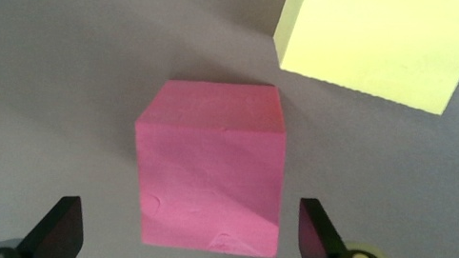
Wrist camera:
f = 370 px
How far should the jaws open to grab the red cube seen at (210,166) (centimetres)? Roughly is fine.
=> 6
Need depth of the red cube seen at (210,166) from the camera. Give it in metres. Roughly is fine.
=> 0.15
